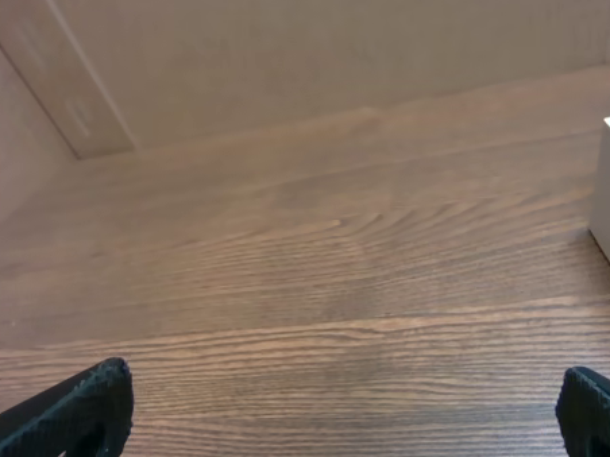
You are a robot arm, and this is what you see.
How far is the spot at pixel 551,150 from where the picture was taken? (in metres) Approx. 0.401 m.
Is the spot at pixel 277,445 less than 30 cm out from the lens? Yep.
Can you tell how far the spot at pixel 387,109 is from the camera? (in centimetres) Approx. 56.8 cm.
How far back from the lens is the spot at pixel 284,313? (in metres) Approx. 0.335 m.
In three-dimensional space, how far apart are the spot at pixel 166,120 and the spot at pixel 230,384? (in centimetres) Approx. 46.5 cm.
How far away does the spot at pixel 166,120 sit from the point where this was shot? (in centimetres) Approx. 65.3 cm.
